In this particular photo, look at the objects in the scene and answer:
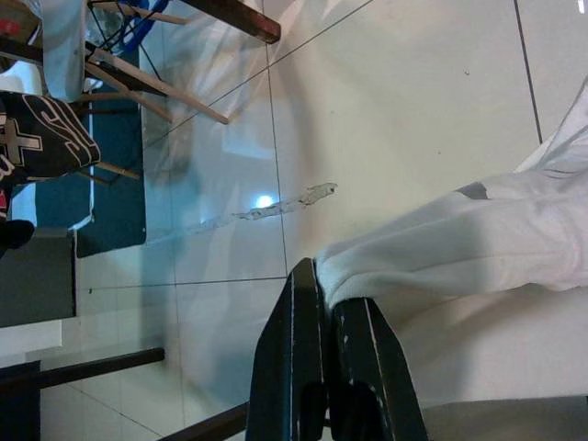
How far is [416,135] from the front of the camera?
2.537ft

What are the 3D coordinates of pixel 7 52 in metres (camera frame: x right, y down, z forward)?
(-0.844, -0.476, 1.073)

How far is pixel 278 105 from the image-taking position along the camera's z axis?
103.1 centimetres

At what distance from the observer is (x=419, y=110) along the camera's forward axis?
77.3 centimetres

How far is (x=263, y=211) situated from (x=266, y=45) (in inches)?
19.10

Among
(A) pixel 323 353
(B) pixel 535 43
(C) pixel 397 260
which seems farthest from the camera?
(B) pixel 535 43

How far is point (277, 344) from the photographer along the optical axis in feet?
0.237

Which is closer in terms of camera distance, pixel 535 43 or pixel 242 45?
pixel 535 43

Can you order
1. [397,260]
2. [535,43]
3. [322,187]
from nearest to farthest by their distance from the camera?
[397,260], [535,43], [322,187]

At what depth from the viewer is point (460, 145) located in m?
0.715

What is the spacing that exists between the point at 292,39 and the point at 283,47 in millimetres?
35

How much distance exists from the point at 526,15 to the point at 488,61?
88mm

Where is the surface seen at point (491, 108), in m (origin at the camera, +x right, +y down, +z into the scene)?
(0.350, -0.200, 0.683)

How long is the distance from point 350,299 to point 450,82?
2.532 feet

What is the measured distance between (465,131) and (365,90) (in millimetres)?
253

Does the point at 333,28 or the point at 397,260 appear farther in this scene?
the point at 333,28

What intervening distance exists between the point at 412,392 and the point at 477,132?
72.8 cm

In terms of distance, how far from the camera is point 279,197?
101.6 cm

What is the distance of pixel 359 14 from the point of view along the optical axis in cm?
88.1

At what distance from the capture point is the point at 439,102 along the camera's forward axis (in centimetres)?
74.8

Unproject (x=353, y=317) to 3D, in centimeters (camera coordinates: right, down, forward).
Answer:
(1.1, 2.0, 7.5)

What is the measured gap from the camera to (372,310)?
0.077 meters

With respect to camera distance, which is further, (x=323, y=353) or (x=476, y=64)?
(x=476, y=64)
